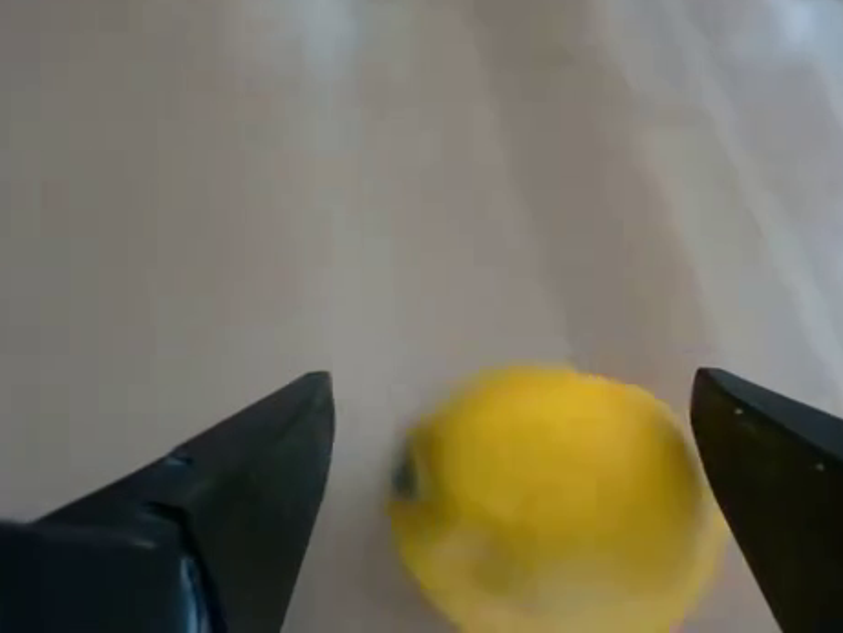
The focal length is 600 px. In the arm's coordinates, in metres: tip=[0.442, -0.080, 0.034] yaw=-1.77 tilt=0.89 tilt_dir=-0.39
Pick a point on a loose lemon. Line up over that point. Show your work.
Loose lemon: at (556, 496)
Spot straight below the gripper: (507, 402)
Offset right in the image ≈ 0.004 m
Offset up in the image ≈ -0.019 m
Image right, in the arm's axes = (cos(yaw), sin(yaw)) = (cos(-1.77), sin(-1.77)) = (-0.198, -0.980)
Image up, in the arm's axes = (-sin(yaw), cos(yaw)) = (0.980, -0.198)
Move = offset right · image right + offset up · image up = 0.004 · (-0.198, -0.980) + (-0.019) · (0.980, -0.198) = (-0.019, 0.000) m
Goal = tip + move = (0.442, -0.080) + (-0.019, 0.000) = (0.423, -0.080) m
Length of the move = √((-0.019)² + 0.000²) = 0.019 m
Lined up to begin with (within 0.02 m)? 0.019 < 0.02, so yes
